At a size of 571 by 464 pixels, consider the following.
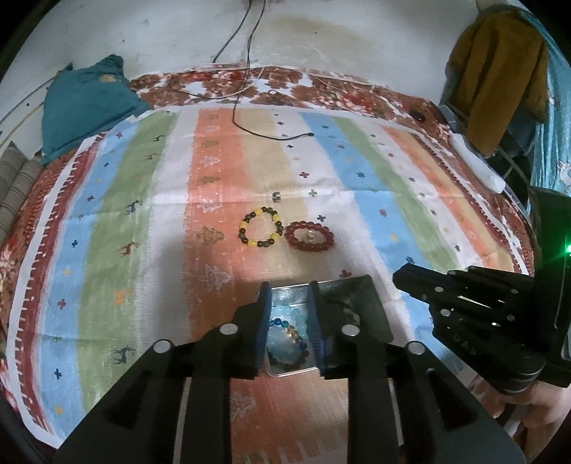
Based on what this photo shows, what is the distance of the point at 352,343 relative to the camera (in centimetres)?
6.9

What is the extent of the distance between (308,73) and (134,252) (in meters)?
0.978

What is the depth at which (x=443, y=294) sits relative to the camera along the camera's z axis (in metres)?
0.122

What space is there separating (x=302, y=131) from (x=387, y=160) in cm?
26.2

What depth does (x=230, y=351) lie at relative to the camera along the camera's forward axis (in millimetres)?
64

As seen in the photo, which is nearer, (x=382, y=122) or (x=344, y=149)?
(x=344, y=149)

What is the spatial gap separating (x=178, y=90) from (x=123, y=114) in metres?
0.242

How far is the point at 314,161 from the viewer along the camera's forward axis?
1.584ft

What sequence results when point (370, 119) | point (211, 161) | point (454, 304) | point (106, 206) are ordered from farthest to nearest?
point (370, 119) → point (211, 161) → point (106, 206) → point (454, 304)

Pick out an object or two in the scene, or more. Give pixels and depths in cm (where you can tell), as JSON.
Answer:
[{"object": "striped bedspread", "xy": [149, 200], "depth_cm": 33.0}, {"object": "multicoloured bracelet", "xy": [288, 339]}]

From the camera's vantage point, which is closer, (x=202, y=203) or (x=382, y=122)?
(x=202, y=203)

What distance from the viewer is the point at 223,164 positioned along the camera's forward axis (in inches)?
16.65

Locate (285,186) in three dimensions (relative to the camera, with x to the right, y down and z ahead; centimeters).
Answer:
(-0.7, -9.5, 41.6)

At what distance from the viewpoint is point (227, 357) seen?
6.1 centimetres

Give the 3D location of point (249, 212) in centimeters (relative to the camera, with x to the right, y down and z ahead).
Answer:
(-6.6, -3.9, 36.4)

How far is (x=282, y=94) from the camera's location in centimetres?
70.6

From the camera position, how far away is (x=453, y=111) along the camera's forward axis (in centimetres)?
91.0

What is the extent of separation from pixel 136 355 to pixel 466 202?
0.924 m
